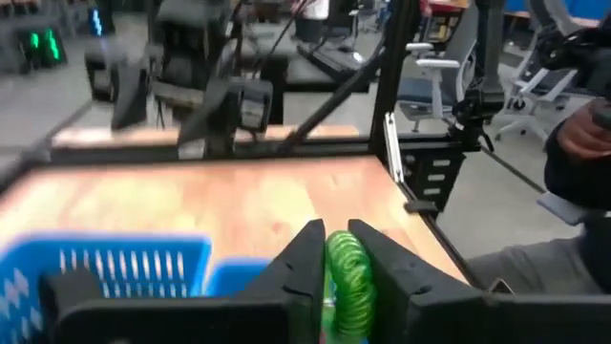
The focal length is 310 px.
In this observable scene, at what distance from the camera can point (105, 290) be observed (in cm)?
19.7

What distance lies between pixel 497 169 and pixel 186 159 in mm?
2410

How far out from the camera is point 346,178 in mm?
637

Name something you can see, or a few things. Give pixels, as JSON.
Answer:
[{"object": "green ring", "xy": [348, 282]}]

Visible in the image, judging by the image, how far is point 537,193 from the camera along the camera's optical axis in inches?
83.05

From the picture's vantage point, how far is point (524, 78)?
2665 millimetres

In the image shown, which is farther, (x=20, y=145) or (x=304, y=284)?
(x=20, y=145)

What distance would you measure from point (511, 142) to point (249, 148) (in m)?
2.882

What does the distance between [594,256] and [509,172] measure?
198.2cm

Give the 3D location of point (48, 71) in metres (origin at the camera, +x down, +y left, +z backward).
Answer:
(-1.272, 3.185, -3.750)

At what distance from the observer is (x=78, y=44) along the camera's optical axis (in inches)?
185.77

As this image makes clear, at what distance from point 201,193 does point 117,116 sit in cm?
32.4

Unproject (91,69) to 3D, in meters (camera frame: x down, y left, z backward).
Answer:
(-0.102, 0.210, -0.296)

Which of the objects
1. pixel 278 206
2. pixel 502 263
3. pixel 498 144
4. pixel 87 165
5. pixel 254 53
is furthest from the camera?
pixel 498 144

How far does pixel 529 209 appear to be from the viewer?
6.376ft

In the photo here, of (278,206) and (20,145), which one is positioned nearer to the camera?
(278,206)

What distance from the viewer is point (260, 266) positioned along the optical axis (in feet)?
0.576

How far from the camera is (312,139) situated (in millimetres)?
743
